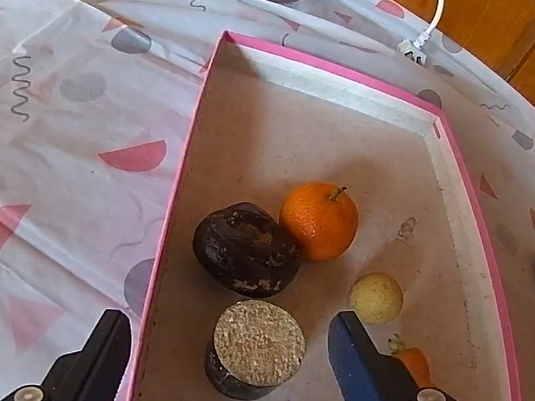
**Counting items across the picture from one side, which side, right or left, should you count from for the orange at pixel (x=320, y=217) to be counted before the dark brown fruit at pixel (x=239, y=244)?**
Right

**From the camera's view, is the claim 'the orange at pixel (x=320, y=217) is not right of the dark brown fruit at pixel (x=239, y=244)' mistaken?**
Yes

